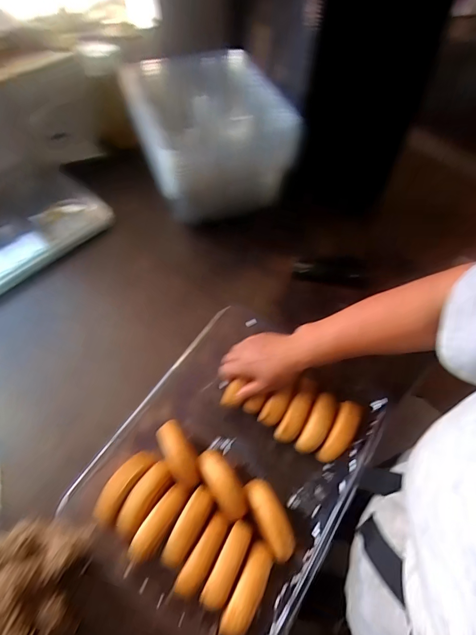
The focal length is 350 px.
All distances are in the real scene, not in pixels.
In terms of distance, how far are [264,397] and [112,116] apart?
88.2 centimetres

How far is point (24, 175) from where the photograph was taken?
952 millimetres

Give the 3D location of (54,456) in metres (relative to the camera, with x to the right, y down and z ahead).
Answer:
(-0.322, 0.244, 0.613)

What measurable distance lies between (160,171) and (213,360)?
1.301 feet

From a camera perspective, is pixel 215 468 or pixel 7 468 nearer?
pixel 215 468

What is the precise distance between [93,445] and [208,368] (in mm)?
245

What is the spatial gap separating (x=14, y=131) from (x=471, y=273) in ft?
3.47

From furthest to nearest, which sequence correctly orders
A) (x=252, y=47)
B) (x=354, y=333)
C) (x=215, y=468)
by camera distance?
(x=252, y=47)
(x=215, y=468)
(x=354, y=333)

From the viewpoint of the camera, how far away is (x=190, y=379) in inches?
25.83

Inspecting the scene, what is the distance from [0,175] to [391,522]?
1.12 m

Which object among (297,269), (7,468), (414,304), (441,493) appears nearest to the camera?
(441,493)

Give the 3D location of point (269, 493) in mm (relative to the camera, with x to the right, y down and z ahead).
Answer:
(44, 243, 484)

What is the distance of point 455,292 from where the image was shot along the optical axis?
337 mm

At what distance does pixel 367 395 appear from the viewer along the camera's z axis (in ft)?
2.01

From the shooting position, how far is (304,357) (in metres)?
0.48

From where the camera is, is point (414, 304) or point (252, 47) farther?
point (252, 47)

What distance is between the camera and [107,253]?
2.912 feet

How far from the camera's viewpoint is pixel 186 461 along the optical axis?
492 mm

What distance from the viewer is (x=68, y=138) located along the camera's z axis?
959 mm

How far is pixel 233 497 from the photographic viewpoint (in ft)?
1.56

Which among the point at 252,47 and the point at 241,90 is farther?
the point at 252,47

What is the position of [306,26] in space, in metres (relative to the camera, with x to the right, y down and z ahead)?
(0.175, -0.738, 0.890)

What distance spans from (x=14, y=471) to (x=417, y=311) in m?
0.67
